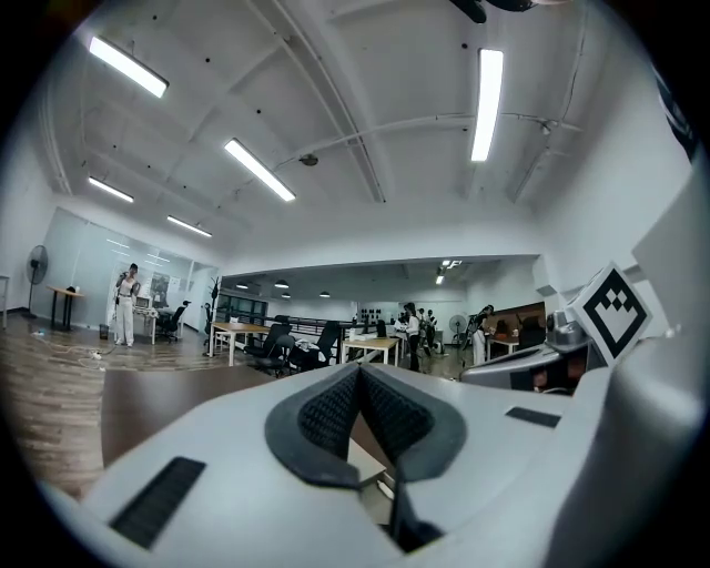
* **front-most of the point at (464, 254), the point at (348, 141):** The point at (348, 141)
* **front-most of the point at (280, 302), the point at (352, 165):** The point at (352, 165)
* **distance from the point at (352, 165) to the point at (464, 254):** 2.34 m
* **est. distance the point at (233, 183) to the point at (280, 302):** 3.75 m
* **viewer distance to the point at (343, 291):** 5.19 m
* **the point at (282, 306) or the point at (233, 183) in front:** The point at (233, 183)
